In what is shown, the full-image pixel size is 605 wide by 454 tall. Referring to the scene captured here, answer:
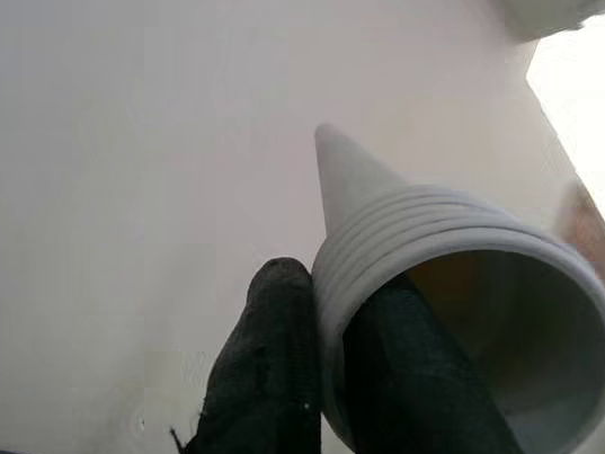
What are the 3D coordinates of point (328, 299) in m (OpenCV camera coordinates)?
(0.004, 0.011, 0.073)

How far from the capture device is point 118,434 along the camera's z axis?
2.221 ft

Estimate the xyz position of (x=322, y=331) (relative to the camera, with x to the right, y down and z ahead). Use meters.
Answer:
(0.003, 0.016, 0.070)

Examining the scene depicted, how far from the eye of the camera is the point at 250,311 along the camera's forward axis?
7.5cm

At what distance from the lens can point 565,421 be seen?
0.08 m

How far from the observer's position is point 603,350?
75 mm

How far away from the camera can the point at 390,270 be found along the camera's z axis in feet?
0.23

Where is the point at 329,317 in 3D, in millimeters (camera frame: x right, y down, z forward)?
(4, 14, 71)

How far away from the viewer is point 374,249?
74mm

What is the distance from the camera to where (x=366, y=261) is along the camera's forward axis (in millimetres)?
73

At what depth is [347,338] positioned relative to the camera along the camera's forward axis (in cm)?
6.9

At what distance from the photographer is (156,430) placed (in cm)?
70.5
